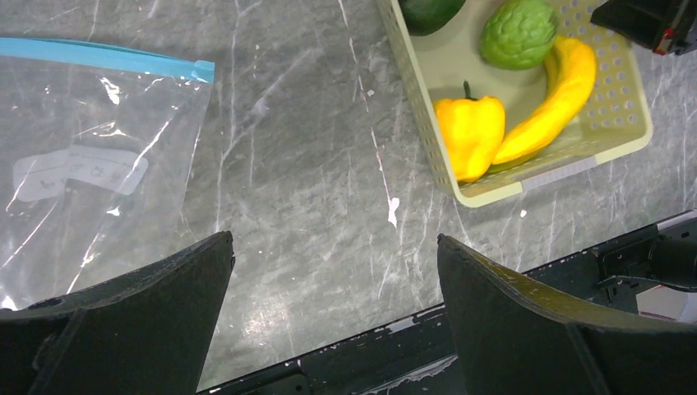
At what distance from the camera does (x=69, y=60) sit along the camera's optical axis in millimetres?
265

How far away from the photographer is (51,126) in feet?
1.04

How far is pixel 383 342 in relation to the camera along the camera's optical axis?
39.8cm

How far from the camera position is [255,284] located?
0.36 m

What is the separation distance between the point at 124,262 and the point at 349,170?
0.24 metres

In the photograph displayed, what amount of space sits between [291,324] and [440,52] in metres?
0.34

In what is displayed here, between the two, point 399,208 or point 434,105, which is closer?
point 434,105

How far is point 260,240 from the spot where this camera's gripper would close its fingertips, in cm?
23.2

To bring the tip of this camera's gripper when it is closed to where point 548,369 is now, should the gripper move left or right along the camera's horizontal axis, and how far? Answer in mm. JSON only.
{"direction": "right", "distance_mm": 45}

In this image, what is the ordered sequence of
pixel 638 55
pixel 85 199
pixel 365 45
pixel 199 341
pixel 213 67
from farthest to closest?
pixel 638 55 → pixel 365 45 → pixel 85 199 → pixel 213 67 → pixel 199 341

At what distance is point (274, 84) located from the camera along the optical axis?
0.37m

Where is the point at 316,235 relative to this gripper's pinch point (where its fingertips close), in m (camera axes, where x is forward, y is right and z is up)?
(0.230, -0.027, -0.021)

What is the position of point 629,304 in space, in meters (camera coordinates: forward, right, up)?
(0.488, 0.392, -0.146)

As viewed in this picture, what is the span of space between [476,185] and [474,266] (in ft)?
0.90

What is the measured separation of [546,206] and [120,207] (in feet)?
1.60

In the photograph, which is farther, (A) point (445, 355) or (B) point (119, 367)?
(A) point (445, 355)

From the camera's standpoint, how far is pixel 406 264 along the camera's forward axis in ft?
1.33

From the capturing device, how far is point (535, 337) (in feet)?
0.24

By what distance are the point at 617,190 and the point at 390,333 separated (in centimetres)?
37.7

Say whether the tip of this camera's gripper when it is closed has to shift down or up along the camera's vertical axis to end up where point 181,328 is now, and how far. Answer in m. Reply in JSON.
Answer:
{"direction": "down", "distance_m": 0.021}

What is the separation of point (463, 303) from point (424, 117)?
26.2 centimetres

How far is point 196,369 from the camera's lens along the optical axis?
0.381 feet

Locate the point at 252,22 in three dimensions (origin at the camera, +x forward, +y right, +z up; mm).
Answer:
(362, -97, 182)

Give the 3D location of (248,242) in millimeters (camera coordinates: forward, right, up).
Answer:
(361, -101, -43)

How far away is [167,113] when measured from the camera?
13.42 inches

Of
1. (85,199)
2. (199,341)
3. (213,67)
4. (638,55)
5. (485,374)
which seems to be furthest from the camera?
(638,55)

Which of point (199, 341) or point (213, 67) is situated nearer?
point (199, 341)
